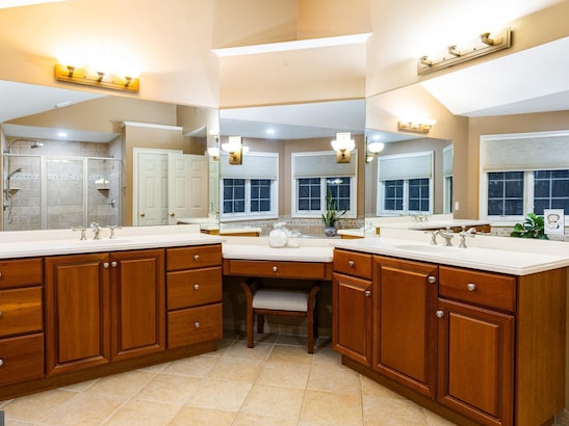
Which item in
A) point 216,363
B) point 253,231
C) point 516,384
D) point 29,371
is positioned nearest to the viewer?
point 516,384

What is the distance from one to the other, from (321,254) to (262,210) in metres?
0.67

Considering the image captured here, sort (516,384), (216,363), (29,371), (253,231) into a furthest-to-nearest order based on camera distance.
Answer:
(253,231), (216,363), (29,371), (516,384)

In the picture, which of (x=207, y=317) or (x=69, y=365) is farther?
(x=207, y=317)

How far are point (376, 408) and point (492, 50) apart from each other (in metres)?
2.12

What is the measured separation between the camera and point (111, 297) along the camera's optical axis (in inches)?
92.5

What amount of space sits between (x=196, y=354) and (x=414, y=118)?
2.31 meters

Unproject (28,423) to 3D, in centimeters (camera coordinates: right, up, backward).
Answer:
(-130, -107, -190)

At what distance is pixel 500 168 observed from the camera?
2339mm

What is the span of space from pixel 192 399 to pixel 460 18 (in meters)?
2.78

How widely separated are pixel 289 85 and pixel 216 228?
132cm

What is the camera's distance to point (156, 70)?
2.96 metres

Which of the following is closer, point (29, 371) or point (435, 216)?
point (29, 371)

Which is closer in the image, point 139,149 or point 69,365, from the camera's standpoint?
point 69,365

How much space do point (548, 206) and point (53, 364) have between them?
2860 millimetres

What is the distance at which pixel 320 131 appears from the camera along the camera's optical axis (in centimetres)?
309

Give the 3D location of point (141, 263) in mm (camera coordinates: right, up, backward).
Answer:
(-924, -326, -2451)

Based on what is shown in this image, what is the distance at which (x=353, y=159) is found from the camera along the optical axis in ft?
9.98

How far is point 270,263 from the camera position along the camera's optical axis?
9.12 feet

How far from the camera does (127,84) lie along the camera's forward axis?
2.81m

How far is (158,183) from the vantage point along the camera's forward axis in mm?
2967

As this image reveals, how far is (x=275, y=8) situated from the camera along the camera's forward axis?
3.39 meters

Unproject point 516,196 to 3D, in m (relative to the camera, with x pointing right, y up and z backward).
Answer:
(1.31, 0.09, -2.25)
